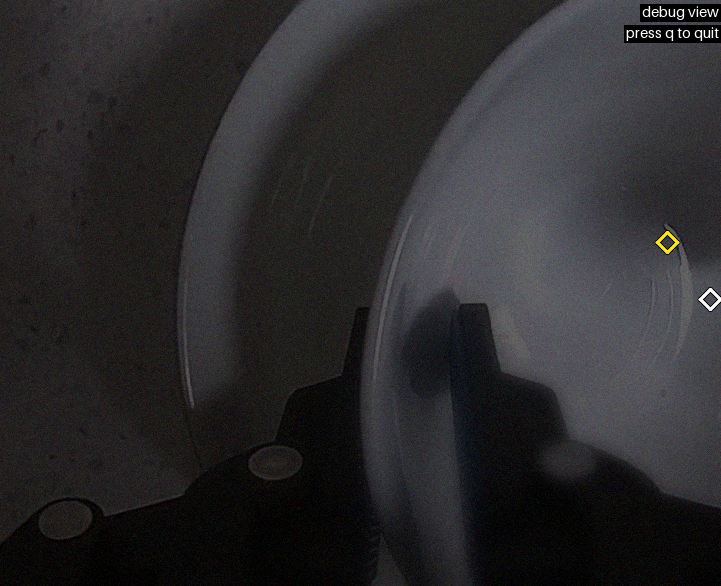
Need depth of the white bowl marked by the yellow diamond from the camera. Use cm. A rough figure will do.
As far as I can tell, the white bowl marked by the yellow diamond is 15 cm from the camera.
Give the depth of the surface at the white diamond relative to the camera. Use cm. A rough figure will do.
The estimated depth of the surface at the white diamond from the camera is 15 cm.
